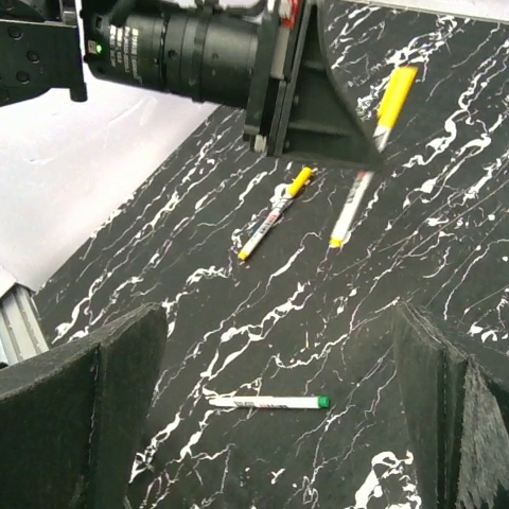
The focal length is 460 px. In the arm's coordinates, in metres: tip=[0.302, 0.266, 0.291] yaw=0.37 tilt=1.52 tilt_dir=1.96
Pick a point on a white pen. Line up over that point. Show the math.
White pen: pixel (239, 402)
Going straight down, the gripper lands at: (439, 474)
Error right in the image ~ -0.177 m
Error up in the image ~ 0.081 m
Image right, in the arm's axes = (cos(yaw), sin(yaw)) = (cos(0.37), sin(0.37)) = (0.932, 0.362)
Image up, in the arm's axes = (-sin(yaw), cos(yaw)) = (-0.362, 0.932)
Move = error right * image right + error up * image up = -0.177 * (0.932, 0.362) + 0.081 * (-0.362, 0.932) = (-0.194, 0.011) m
Goal = tip + move = (0.302, 0.266) + (-0.194, 0.011) = (0.108, 0.277) m
Length of the move = sqrt((-0.194)**2 + 0.011**2) = 0.194 m
Lined up before the move (within 0.02 m)? 0.194 >= 0.02, so no
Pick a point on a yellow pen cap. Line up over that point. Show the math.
Yellow pen cap: pixel (404, 73)
Going straight down, the gripper lands at: (439, 474)
Error right in the image ~ 0.056 m, after correcting for the viewing angle (in raw pixels, the point is left of the landing spot)
Error up in the image ~ 0.207 m
Image right, in the arm's axes = (cos(yaw), sin(yaw)) = (cos(0.37), sin(0.37)) = (0.932, 0.362)
Image up, in the arm's axes = (-sin(yaw), cos(yaw)) = (-0.362, 0.932)
Move = error right * image right + error up * image up = 0.056 * (0.932, 0.362) + 0.207 * (-0.362, 0.932) = (-0.023, 0.213) m
Goal = tip + move = (0.302, 0.266) + (-0.023, 0.213) = (0.279, 0.479) m
Length of the move = sqrt((-0.023)**2 + 0.213**2) = 0.214 m
Lined up before the move (within 0.02 m)? 0.214 >= 0.02, so no
